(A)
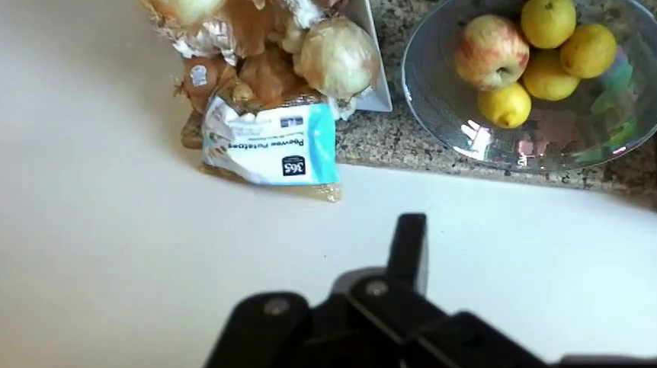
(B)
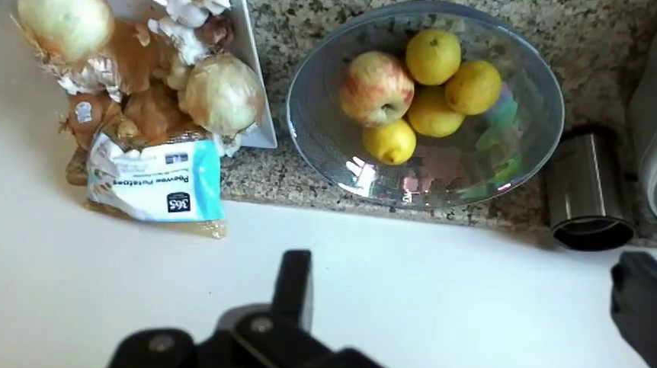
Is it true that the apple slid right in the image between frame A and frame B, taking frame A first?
No.

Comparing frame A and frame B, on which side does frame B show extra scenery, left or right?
Right.

